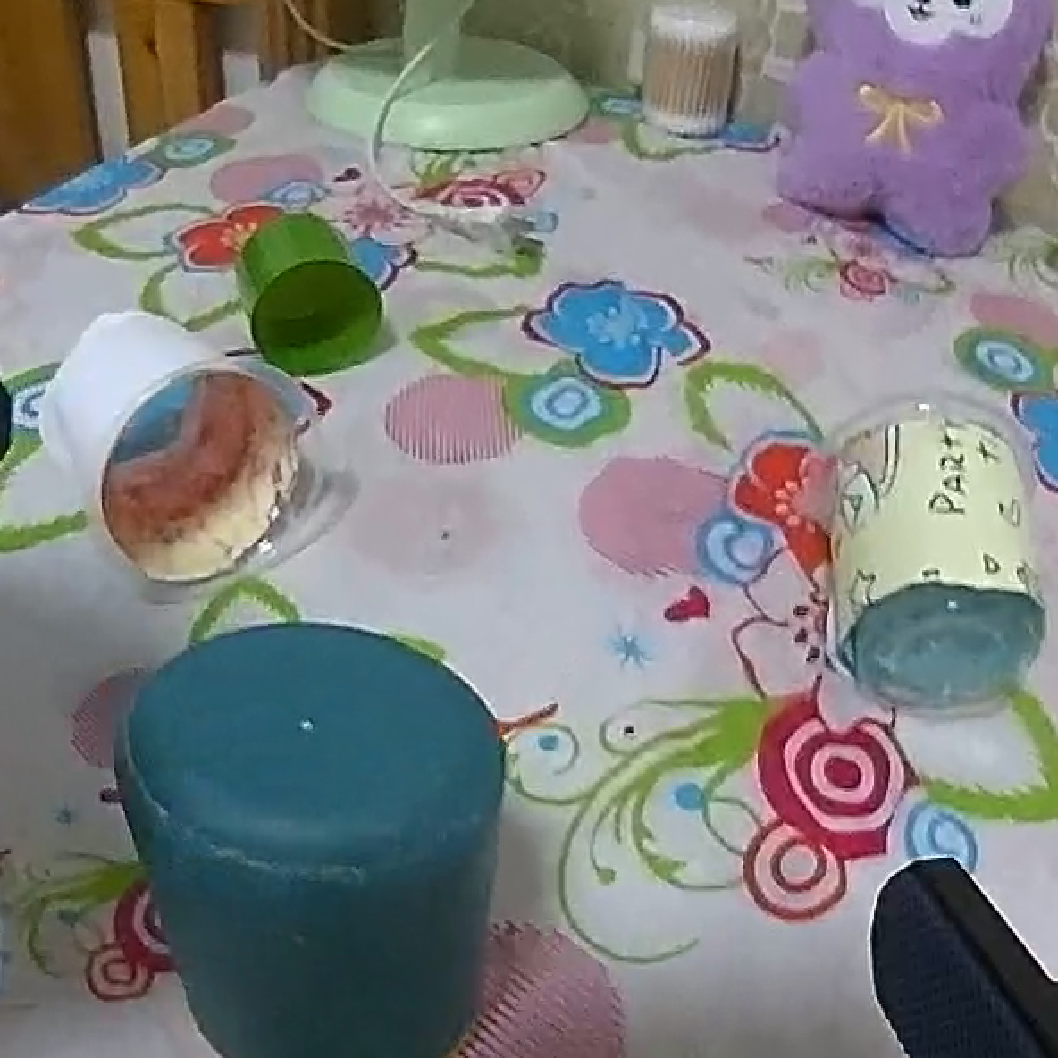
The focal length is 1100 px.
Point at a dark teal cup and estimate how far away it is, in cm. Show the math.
Pixel: (315, 778)
Edges: (142, 857), (495, 857)
Apparent span = 495 - 142 = 353 px
Real span: about 5.7 cm
Distance = focal length * real span / apparent span = 1100 * 5.7 / 353 = 17.8 cm
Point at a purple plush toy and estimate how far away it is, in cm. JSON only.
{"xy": [932, 4], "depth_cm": 47.7}
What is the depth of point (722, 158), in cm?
61.1
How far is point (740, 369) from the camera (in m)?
0.44
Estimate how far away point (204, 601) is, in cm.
34.2
